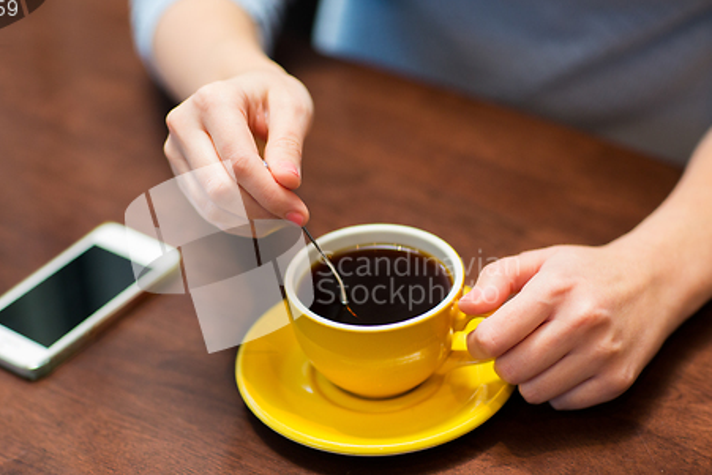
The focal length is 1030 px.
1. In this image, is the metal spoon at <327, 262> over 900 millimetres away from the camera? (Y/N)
N
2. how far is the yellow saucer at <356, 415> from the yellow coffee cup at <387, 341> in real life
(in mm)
About 52 millimetres apart.
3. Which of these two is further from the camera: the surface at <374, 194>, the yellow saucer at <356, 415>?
The surface at <374, 194> lies farther out.
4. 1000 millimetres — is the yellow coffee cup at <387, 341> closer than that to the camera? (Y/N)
Y
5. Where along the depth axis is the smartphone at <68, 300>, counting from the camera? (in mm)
The depth is 604 millimetres.
